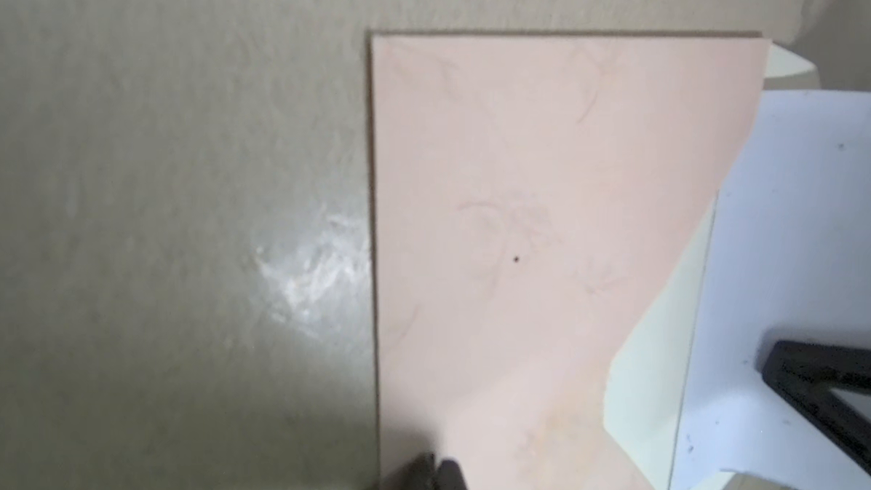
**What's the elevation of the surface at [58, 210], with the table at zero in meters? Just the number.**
0.000

